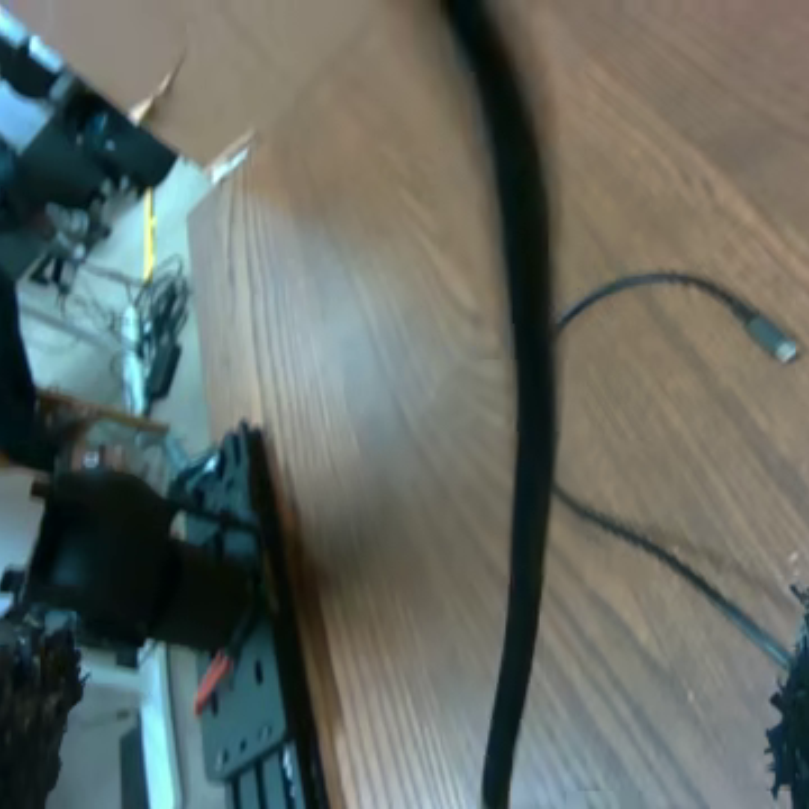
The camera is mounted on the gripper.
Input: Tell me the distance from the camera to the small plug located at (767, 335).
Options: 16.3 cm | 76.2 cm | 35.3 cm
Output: 35.3 cm
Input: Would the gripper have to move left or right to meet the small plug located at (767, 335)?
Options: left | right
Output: right
